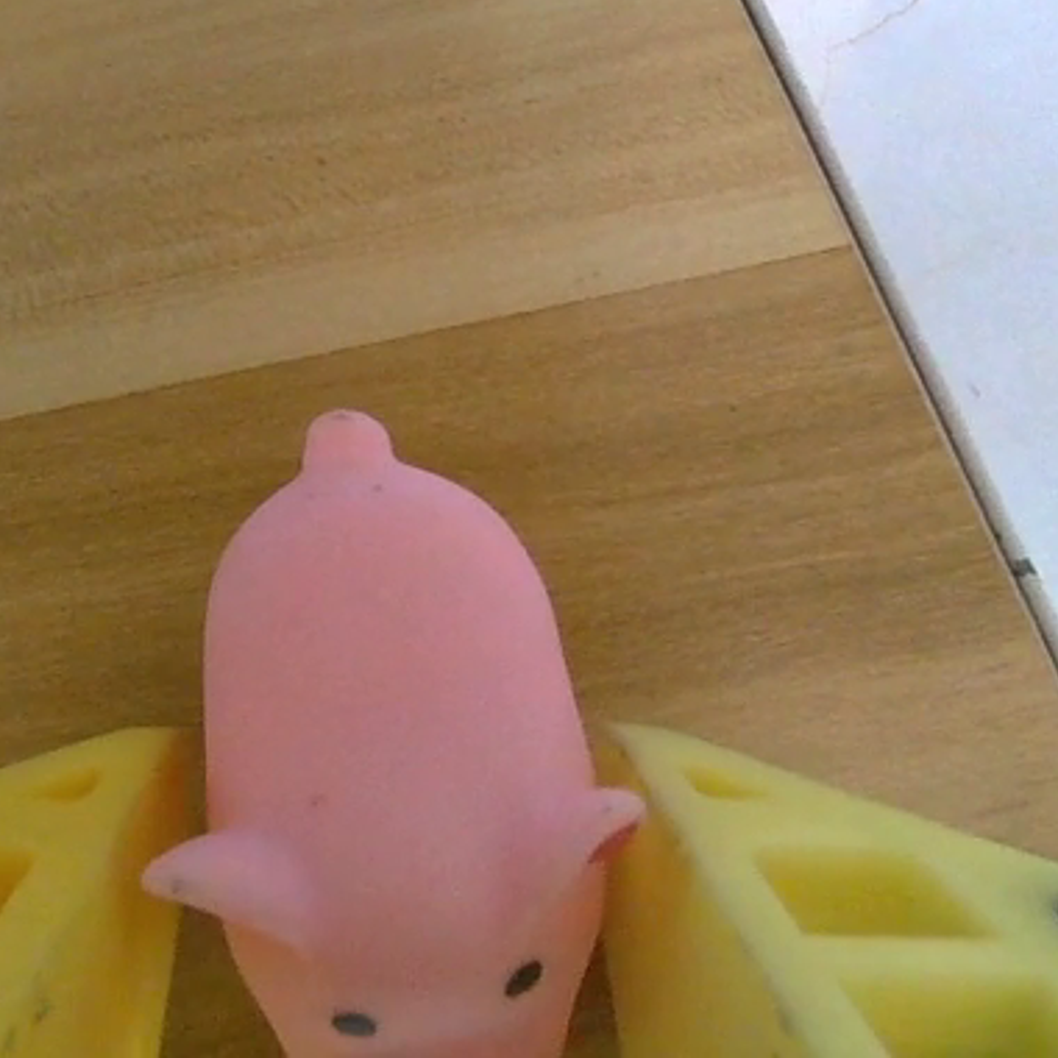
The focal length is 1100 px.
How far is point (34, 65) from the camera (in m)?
0.142
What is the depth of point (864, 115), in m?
0.325
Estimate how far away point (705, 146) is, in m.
0.127
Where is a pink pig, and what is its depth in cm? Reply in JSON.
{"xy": [413, 836], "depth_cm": 7.0}
